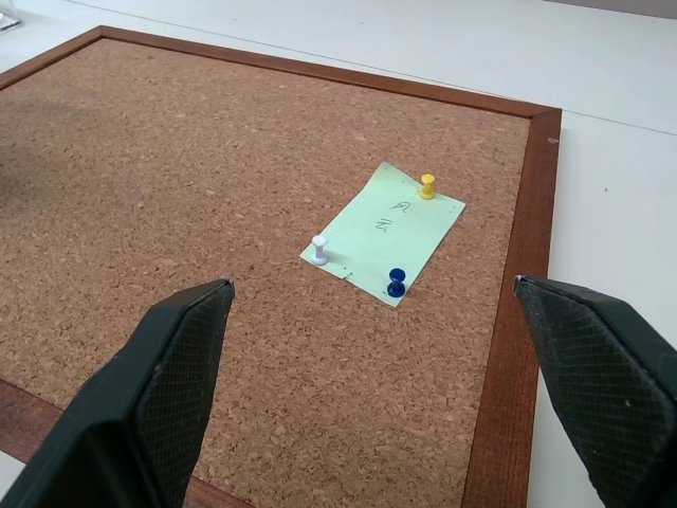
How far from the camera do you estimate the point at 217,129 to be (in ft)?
0.856

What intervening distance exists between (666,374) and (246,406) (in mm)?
122

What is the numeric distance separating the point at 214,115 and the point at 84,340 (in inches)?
6.60

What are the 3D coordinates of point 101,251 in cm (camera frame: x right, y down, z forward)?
(-11.0, -0.1, 19.3)

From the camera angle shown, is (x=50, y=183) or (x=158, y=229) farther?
(x=50, y=183)

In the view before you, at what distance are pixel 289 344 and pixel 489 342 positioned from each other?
7.8 centimetres

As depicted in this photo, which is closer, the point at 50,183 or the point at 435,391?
the point at 435,391

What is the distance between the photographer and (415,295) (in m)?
0.177

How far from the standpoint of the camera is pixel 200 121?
0.268 meters

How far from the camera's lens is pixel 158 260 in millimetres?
189

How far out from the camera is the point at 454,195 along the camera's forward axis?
8.63 inches

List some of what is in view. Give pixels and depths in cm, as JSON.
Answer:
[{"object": "green note", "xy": [383, 234], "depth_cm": 19.9}, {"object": "blue pin", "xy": [397, 282], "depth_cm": 16.8}, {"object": "yellow pin", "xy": [425, 187], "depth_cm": 21.3}, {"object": "white pin", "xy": [318, 251], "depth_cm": 18.6}]

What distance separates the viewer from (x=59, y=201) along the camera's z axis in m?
0.216

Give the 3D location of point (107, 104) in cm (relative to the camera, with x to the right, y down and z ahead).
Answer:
(-15.7, -10.3, 28.3)

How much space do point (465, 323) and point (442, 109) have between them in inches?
6.58

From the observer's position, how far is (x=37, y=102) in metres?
0.286

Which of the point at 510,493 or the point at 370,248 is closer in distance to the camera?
the point at 510,493

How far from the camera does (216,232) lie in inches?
7.91
